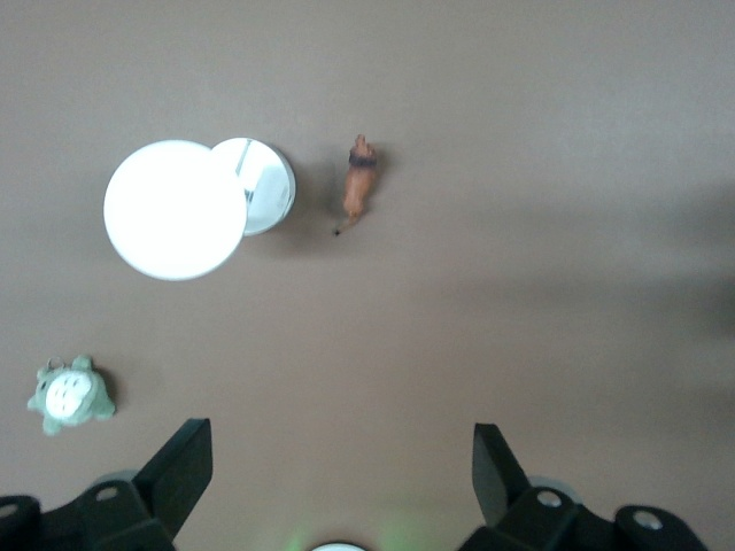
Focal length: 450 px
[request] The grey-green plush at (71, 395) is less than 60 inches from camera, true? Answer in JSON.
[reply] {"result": true}
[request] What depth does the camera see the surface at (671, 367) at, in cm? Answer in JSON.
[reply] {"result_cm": 63.0}
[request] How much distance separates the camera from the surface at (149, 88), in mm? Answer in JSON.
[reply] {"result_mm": 563}
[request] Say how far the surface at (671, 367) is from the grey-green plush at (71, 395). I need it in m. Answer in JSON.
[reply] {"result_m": 0.841}
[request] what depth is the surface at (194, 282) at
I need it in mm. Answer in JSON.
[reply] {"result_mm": 623}
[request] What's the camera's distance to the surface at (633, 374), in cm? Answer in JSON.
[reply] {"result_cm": 63.4}
